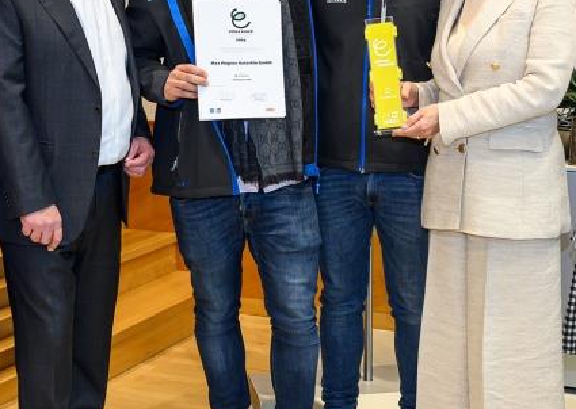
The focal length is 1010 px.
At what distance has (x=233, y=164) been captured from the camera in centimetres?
270

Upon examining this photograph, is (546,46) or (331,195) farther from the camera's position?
(331,195)

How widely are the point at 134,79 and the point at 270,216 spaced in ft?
1.71

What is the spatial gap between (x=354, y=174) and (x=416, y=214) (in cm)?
21

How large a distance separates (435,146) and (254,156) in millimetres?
491

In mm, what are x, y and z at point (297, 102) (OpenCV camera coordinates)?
(27, -275, 2699)

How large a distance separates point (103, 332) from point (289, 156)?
69 centimetres

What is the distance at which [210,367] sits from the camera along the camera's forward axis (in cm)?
296

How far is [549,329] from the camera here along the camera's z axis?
2471mm

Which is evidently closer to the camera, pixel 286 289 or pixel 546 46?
pixel 546 46

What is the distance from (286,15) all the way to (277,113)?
27cm

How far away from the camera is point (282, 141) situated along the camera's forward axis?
8.85 feet

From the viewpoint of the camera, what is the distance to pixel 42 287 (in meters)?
2.53

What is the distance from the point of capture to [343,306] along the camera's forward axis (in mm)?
2991

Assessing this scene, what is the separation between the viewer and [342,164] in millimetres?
2815

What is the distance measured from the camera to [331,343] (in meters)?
3.05

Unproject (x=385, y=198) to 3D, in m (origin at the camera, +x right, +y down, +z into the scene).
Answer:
(0.28, -0.02, 2.84)

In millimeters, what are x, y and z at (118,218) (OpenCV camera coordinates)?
(-452, 37, 2749)

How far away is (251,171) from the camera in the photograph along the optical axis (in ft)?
8.88

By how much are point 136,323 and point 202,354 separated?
3.84 ft
